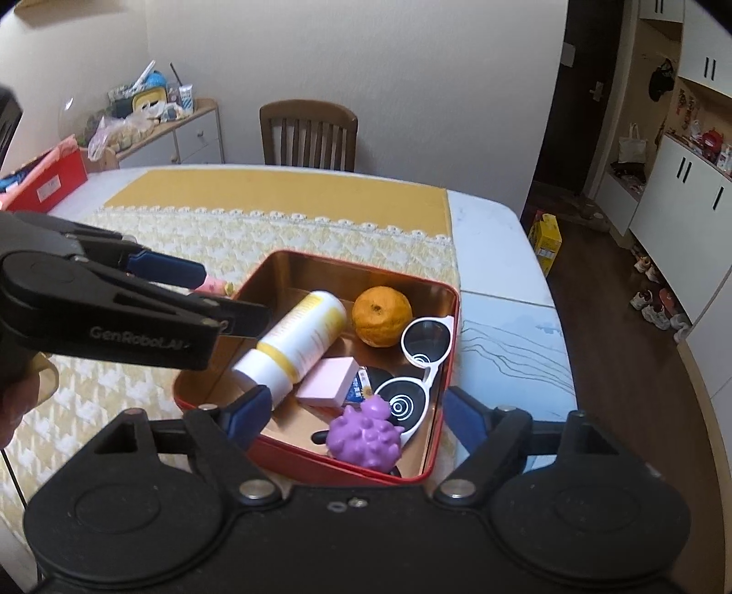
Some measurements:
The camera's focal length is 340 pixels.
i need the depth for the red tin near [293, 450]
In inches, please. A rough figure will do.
7 inches.

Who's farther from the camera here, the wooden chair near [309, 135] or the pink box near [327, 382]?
The wooden chair.

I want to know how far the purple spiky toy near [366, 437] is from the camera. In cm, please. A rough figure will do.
20 centimetres.

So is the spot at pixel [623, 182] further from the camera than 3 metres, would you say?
No.

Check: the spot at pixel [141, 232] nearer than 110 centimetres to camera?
Yes.

